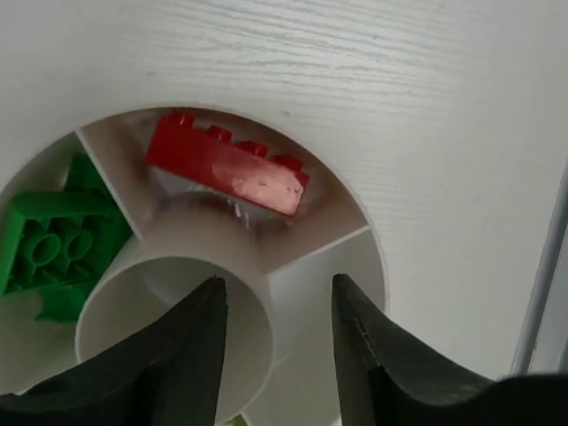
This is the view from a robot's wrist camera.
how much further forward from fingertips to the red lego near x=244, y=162 roughly 0.060 meters
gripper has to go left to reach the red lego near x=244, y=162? yes
